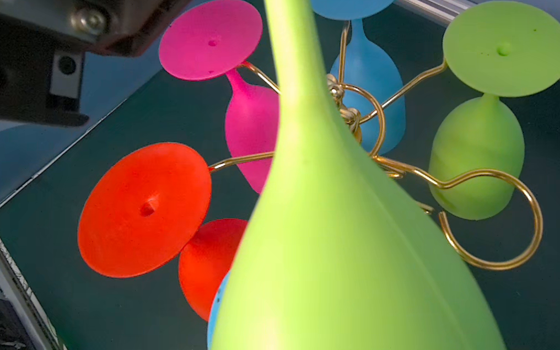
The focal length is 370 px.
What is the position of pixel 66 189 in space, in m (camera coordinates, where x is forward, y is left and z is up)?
(0.684, 0.329, -0.020)

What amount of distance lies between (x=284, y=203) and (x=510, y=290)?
0.453 m

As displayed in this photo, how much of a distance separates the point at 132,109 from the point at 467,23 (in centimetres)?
63.1

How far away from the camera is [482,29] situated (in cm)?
21.4

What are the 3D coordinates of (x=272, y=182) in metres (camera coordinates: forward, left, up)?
(0.073, 0.001, -0.001)

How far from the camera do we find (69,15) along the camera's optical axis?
10.2cm

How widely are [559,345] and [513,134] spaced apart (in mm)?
269

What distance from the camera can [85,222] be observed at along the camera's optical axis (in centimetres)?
23.3

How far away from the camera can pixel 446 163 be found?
295 mm

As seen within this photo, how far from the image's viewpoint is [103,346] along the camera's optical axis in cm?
54.3

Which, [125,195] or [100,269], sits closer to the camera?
[100,269]

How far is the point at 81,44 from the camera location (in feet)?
0.397

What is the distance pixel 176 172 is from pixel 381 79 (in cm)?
19.8

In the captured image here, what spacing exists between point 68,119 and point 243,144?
0.691 feet

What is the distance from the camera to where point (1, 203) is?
0.712 m

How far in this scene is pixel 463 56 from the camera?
211 millimetres

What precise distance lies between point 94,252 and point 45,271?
475mm

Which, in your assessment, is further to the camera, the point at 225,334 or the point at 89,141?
the point at 89,141

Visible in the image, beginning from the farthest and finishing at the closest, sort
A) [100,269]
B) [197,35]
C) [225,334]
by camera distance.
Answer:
[197,35]
[100,269]
[225,334]

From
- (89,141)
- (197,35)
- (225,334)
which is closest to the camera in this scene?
(225,334)

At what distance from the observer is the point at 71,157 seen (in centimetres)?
71.5

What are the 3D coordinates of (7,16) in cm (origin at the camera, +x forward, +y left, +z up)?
(9.8, 6.0, 3.4)
